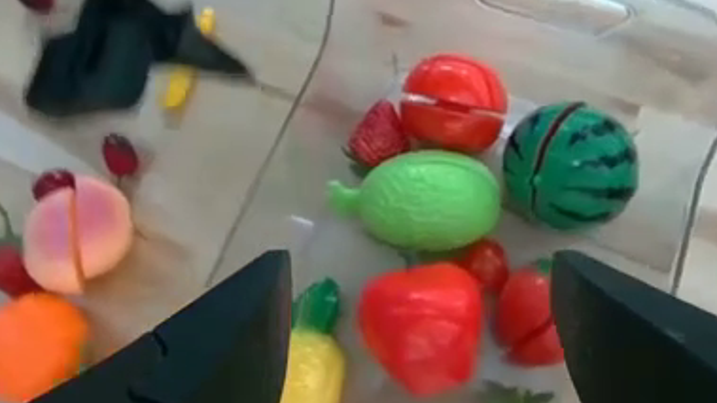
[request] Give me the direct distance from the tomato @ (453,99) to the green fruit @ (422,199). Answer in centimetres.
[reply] About 5.2 centimetres.
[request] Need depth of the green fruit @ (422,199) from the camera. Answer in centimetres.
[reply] About 28.2 centimetres.
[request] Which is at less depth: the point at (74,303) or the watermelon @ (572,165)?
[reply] The watermelon @ (572,165).
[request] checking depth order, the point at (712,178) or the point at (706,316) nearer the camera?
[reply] The point at (706,316).
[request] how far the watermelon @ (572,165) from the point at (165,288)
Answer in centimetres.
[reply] About 21.4 centimetres.
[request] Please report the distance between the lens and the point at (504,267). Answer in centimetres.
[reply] About 29.4 centimetres.
